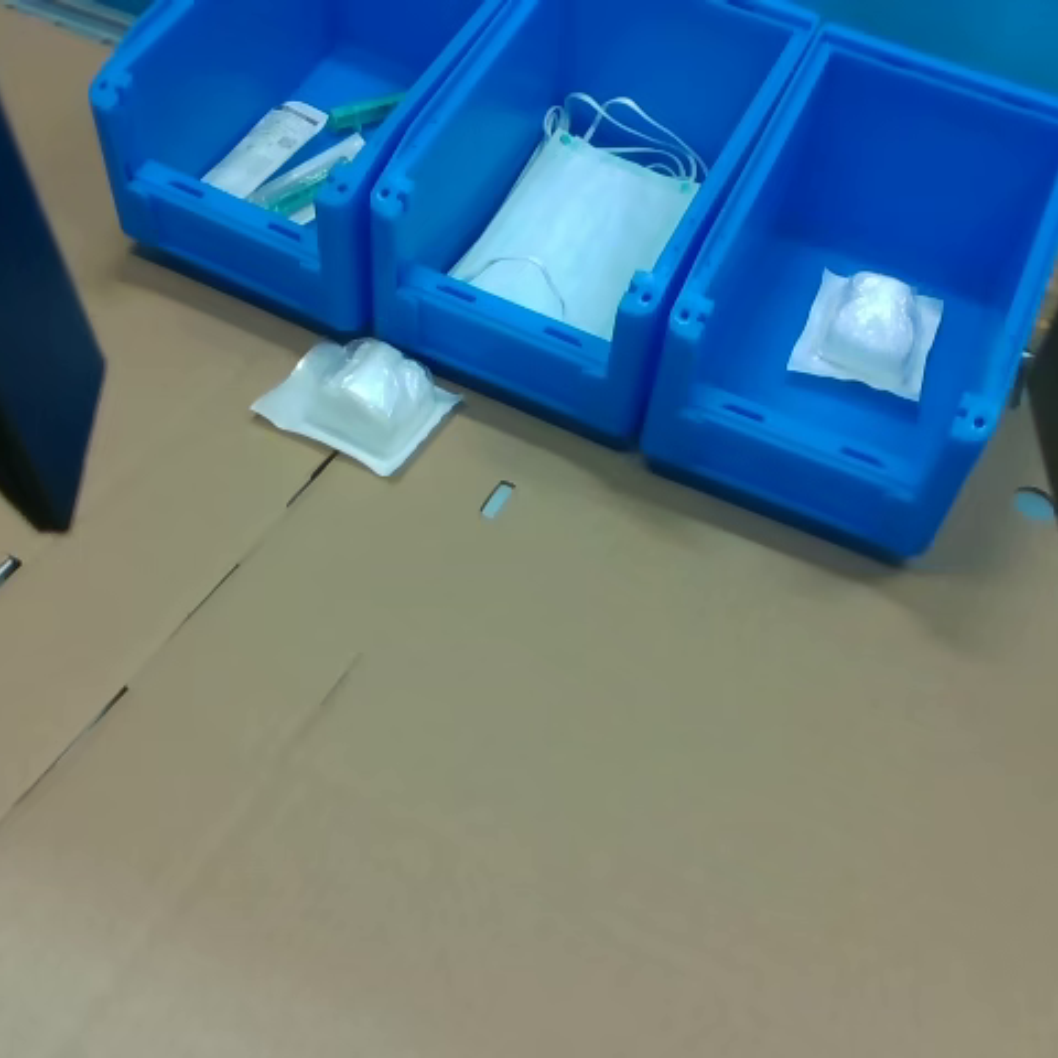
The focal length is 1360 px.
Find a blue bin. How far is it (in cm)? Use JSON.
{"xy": [911, 166], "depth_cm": 75.4}
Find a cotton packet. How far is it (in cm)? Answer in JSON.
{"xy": [871, 329], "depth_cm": 73.2}
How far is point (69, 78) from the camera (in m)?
0.868
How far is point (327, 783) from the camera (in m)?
0.554
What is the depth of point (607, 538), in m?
0.667
